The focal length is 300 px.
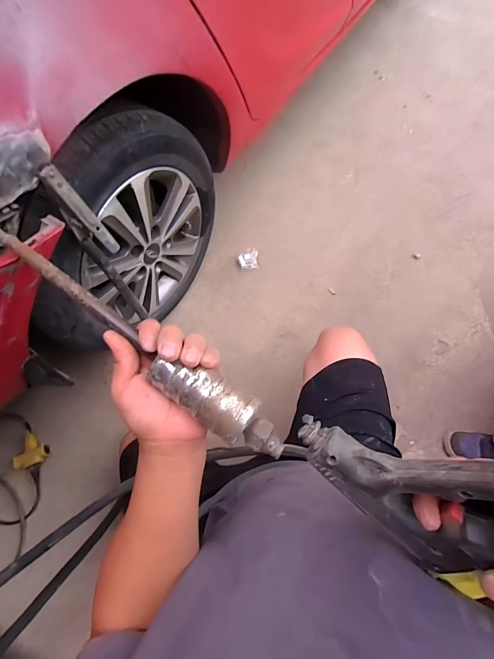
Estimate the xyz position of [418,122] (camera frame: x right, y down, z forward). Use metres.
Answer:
(0.742, -0.896, 1.319)

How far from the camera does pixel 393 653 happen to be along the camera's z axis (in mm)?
199

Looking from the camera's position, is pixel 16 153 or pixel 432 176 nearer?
pixel 16 153

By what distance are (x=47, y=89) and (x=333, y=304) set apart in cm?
84.2

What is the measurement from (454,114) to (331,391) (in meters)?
1.430

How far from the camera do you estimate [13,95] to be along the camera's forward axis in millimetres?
338

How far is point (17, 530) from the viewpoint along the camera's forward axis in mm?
804

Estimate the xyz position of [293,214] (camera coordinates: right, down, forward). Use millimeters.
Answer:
(184, -450, 1193)

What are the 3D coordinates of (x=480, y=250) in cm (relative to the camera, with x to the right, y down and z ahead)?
(81.8, -27.6, 106.7)

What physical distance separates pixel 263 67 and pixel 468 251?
0.938 metres

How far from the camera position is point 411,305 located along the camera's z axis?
3.328ft

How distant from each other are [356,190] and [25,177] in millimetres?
1139

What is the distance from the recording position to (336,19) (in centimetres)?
98.7

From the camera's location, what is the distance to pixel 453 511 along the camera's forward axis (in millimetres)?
214

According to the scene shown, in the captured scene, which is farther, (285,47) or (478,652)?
(285,47)

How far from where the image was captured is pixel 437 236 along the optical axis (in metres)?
1.076

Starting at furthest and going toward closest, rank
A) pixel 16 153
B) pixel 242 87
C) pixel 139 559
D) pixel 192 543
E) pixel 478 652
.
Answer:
pixel 242 87, pixel 16 153, pixel 192 543, pixel 139 559, pixel 478 652

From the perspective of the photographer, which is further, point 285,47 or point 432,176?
point 432,176

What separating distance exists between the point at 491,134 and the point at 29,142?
1.686 metres

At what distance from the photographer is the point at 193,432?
0.293m

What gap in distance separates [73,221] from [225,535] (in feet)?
1.656

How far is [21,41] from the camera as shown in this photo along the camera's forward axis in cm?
32.2

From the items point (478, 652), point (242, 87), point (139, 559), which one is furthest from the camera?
point (242, 87)
